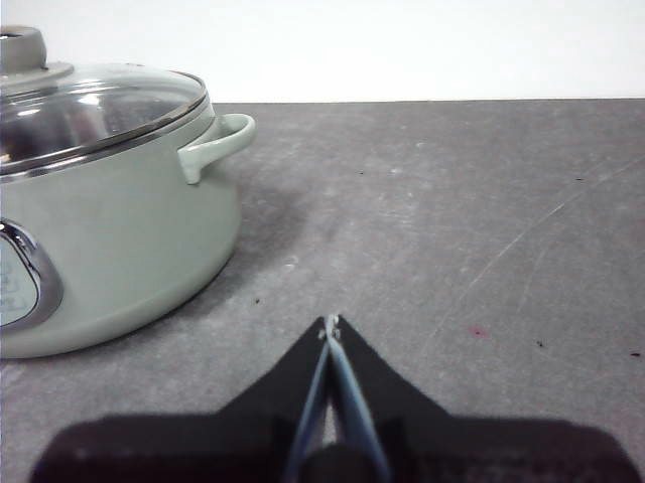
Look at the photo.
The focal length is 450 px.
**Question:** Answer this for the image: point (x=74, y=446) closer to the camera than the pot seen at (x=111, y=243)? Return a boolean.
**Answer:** True

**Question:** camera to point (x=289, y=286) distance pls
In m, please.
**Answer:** 0.358 meters

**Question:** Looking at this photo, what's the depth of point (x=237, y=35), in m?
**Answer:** 0.787 meters

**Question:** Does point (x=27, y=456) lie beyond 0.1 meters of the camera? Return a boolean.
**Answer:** True

